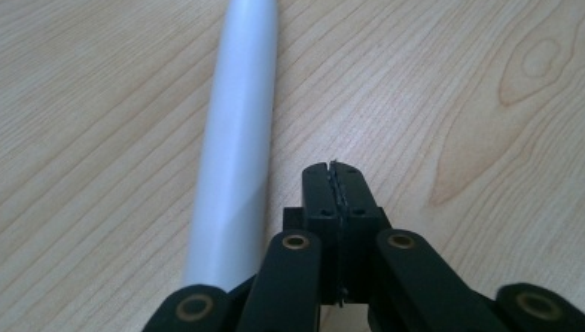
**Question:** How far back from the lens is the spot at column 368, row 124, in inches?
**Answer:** Around 5 in.

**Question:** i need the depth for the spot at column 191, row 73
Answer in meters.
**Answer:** It's 0.15 m away.

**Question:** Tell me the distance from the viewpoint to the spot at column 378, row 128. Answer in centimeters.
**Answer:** Somewhere near 14 cm.

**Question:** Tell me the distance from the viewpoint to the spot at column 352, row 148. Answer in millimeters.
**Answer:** Roughly 135 mm from the viewpoint.

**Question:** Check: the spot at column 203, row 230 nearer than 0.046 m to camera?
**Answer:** no

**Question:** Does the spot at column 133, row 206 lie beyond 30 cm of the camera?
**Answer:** no

